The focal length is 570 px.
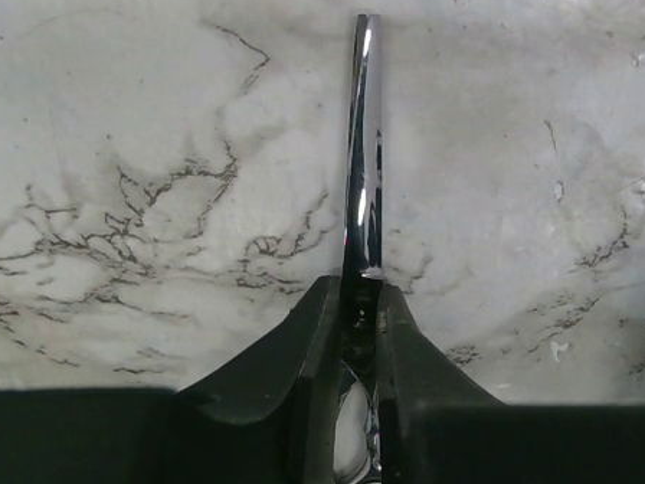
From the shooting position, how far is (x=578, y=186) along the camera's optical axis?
0.137 metres

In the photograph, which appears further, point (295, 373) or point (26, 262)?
point (26, 262)

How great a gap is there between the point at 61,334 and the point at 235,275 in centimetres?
5.3

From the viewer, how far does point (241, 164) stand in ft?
0.471

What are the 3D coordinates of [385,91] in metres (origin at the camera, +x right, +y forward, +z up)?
(0.015, 0.134, 0.036)

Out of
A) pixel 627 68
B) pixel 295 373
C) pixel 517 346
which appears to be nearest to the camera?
pixel 295 373

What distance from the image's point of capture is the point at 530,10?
124mm

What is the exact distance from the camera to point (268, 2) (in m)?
0.130

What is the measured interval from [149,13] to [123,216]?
0.051 m

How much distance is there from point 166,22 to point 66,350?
0.095 metres

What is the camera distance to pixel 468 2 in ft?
0.411

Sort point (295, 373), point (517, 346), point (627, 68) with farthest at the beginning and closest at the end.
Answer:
point (517, 346)
point (627, 68)
point (295, 373)

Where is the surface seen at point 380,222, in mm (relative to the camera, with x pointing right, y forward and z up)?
(15, 145, 5)

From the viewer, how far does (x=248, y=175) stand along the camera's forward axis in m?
0.144

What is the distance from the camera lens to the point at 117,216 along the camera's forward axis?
15.1 centimetres

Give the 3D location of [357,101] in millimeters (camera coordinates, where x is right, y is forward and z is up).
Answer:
(9, 134, 34)

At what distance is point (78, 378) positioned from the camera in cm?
16.9

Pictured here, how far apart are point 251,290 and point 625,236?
100 mm

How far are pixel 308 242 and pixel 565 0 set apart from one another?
0.085 meters

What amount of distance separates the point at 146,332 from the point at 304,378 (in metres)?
0.088

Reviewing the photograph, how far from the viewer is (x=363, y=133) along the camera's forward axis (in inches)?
5.39

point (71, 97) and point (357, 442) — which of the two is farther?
point (357, 442)
